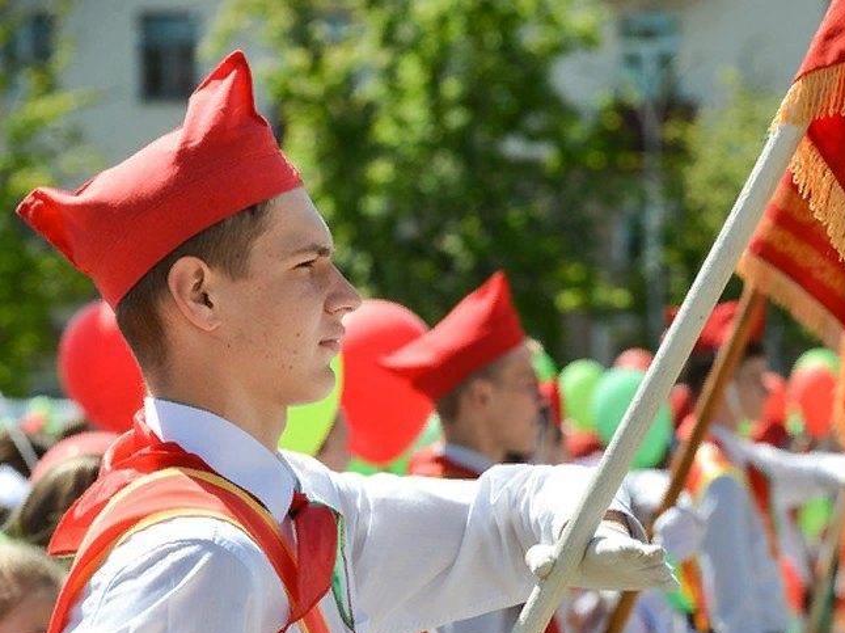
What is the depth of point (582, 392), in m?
10.039
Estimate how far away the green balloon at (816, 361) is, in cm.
1415.2
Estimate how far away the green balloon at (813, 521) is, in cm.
1297.7
